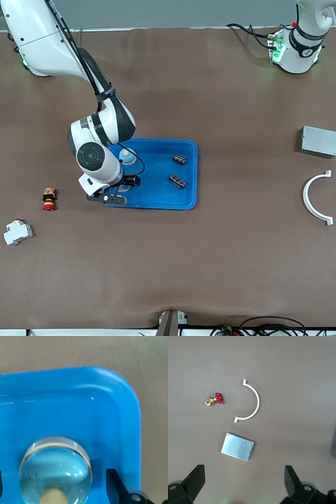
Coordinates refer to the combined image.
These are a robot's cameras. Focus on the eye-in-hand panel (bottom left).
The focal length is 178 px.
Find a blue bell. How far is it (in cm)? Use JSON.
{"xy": [55, 476], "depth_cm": 12.6}
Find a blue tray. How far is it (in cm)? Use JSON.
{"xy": [124, 417], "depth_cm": 12.4}
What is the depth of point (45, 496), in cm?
12.3
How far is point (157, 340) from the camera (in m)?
0.140
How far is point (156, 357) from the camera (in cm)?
14.3
